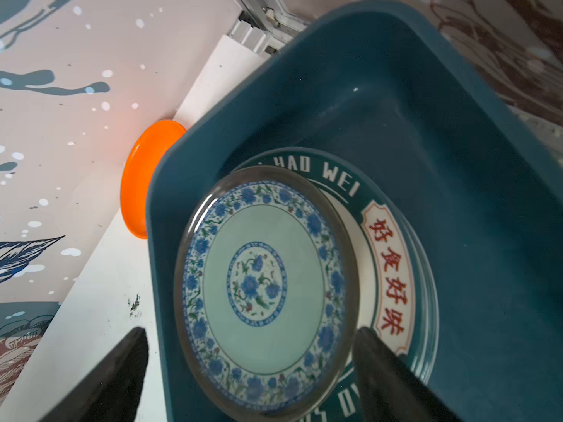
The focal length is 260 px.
the orange plate near x=165, y=131 horizontal side vs hand	left
lateral correction for the blue-patterned plate near x=268, y=293	right
jaw tips to the orange plate near x=165, y=131 forward along the approach axis (metres)	0.285
sensor-to-blue-patterned plate near x=268, y=293 distance (metres)	0.178
